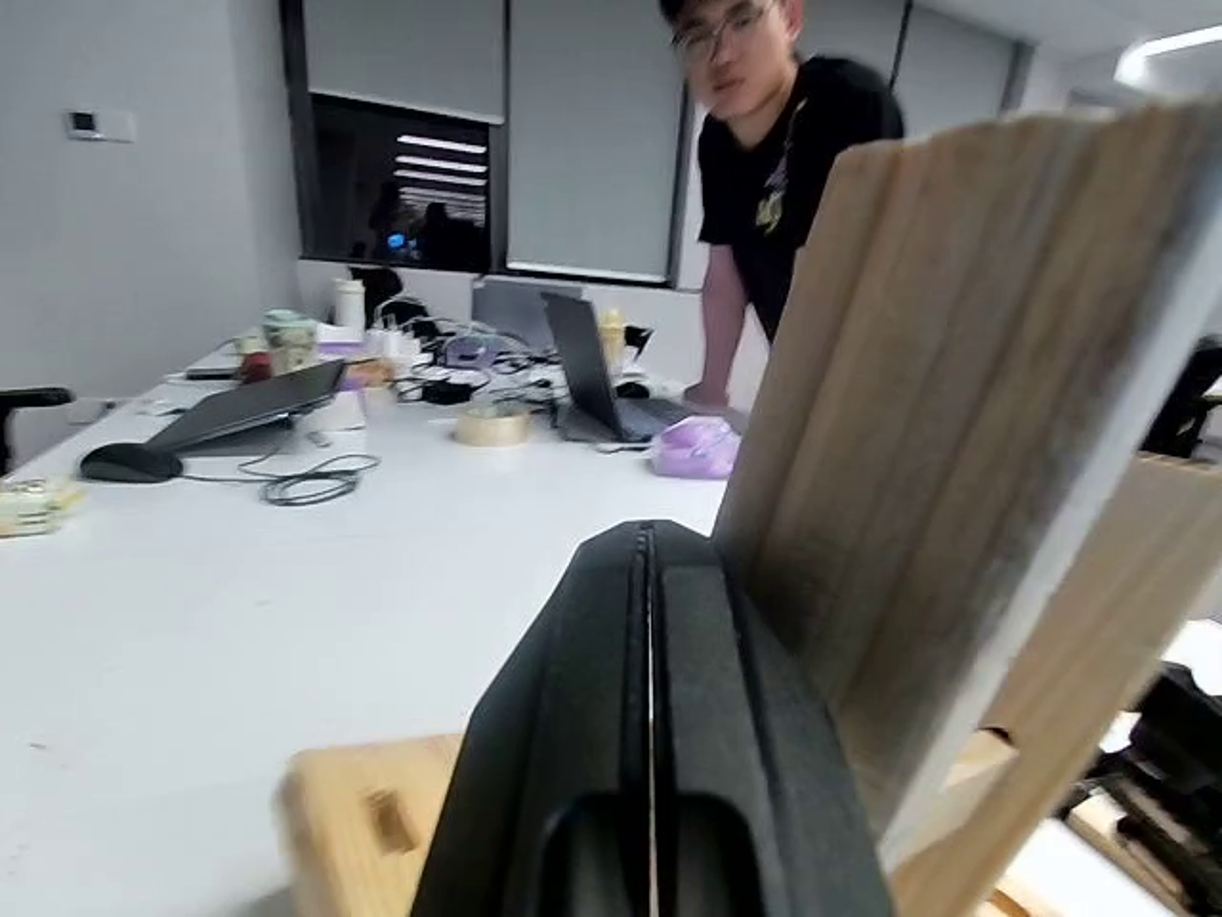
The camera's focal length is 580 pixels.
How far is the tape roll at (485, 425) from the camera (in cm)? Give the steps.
Actual span ≈ 10.9 cm
Edge pixels: (457, 426), (527, 426)
Span in the image = 527 - 457 = 70 px
Distance = focal length * actual span / span in the image = 580 * 10.9 / 70 = 90.3 cm
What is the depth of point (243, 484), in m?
0.672
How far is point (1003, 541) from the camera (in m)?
0.066
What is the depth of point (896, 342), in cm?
7.8
